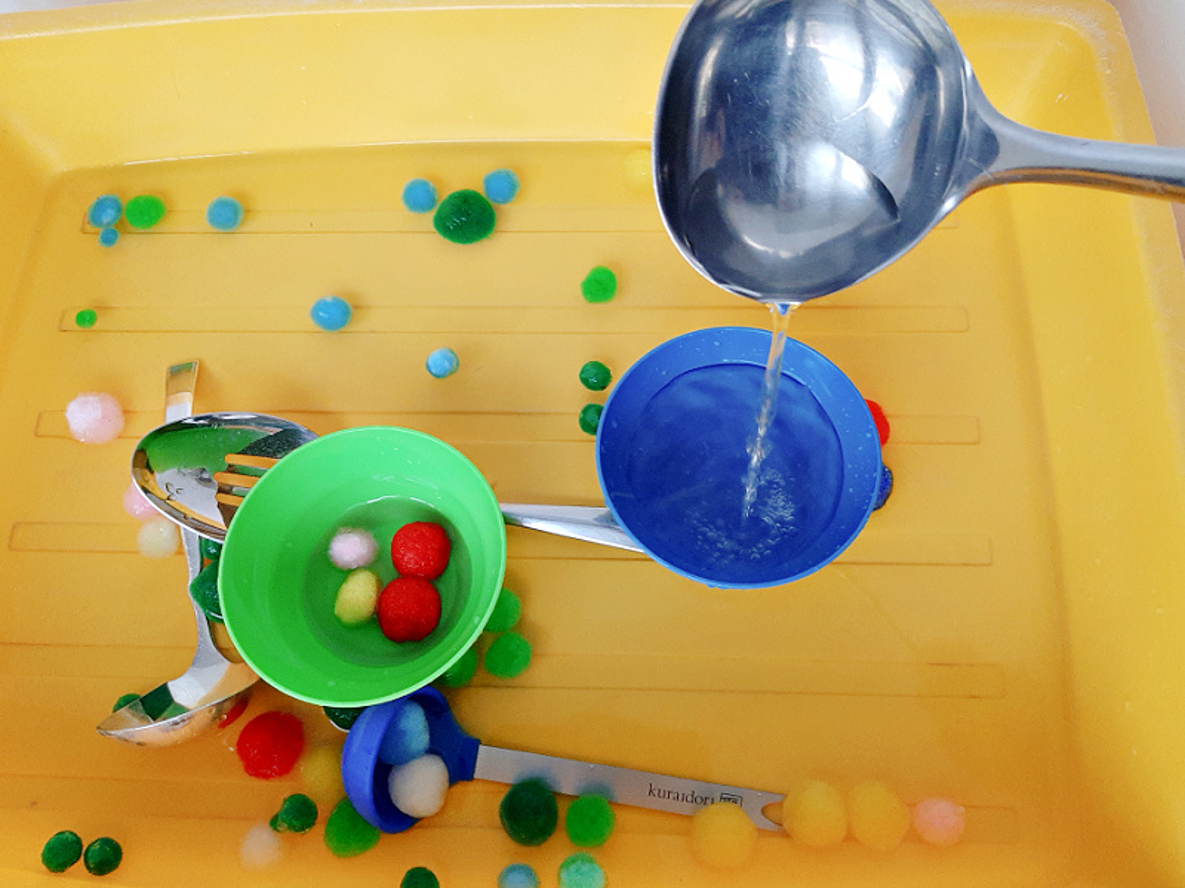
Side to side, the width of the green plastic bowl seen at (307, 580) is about 10.0 centimetres.
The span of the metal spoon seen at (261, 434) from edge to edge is 4.9 centimetres.
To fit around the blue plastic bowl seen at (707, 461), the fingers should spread 10.1 centimetres.
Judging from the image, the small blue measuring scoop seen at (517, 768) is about 14.8 centimetres long.
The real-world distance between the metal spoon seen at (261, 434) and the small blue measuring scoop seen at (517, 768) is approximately 15.2 centimetres.
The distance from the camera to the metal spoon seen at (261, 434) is 39.6 centimetres.
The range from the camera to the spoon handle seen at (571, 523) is 38.3 centimetres.
